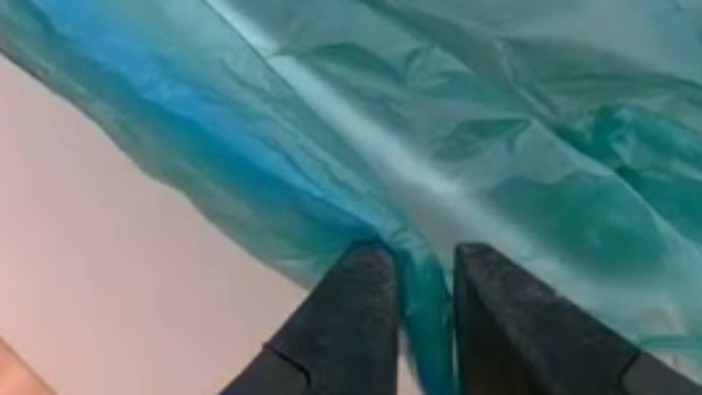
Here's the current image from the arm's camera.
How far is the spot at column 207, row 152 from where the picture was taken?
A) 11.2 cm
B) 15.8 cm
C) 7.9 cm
A
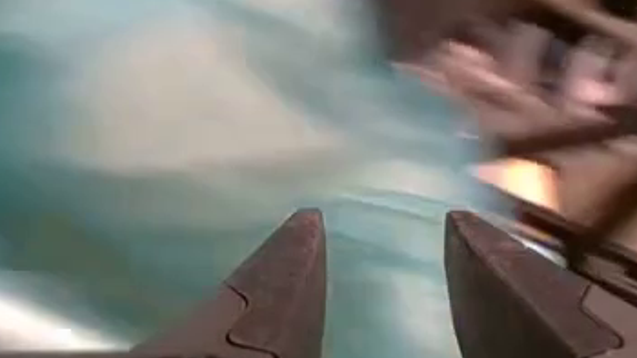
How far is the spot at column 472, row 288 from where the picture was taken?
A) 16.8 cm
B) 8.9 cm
B
